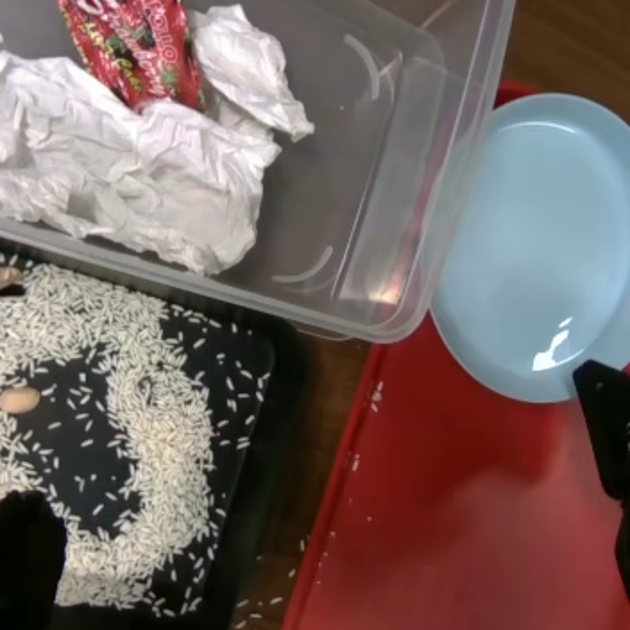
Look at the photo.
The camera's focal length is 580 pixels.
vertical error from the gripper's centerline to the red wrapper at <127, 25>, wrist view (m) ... up 0.076
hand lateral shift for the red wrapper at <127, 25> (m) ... left 0.099
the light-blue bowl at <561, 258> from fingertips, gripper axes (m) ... right 0.143, down 0.060 and forward 0.285
